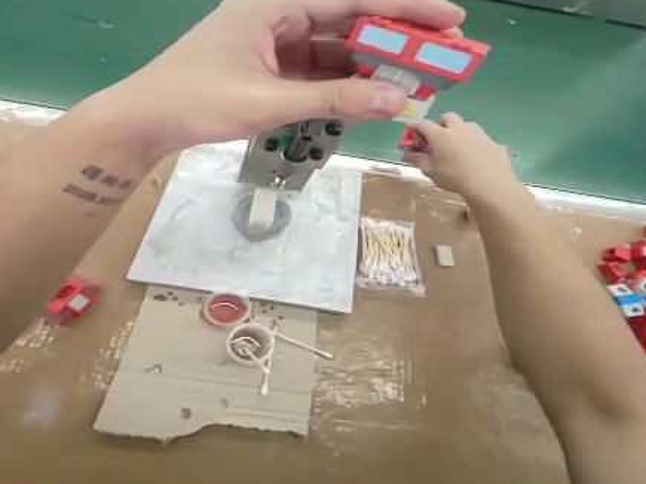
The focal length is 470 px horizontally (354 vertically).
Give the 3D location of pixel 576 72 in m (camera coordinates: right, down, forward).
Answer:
(0.630, -0.554, 1.122)

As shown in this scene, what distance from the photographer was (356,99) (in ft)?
0.539

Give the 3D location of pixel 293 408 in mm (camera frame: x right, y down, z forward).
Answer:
(-26, 170, 418)

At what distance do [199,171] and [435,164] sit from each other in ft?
0.774

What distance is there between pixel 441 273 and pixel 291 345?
180mm

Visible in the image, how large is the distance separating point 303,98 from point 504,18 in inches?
39.53

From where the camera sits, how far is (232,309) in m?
0.426

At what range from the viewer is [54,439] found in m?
0.361

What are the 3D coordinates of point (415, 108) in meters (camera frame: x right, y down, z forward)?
(0.037, -0.069, 0.176)

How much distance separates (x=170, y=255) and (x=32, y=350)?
0.141 m

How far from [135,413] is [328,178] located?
320 mm

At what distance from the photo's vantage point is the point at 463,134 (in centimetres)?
46.0

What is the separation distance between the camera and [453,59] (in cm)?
15.2

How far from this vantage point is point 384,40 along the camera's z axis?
0.154m

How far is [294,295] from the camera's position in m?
0.433

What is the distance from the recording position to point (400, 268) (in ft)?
1.588

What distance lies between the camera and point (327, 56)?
192mm
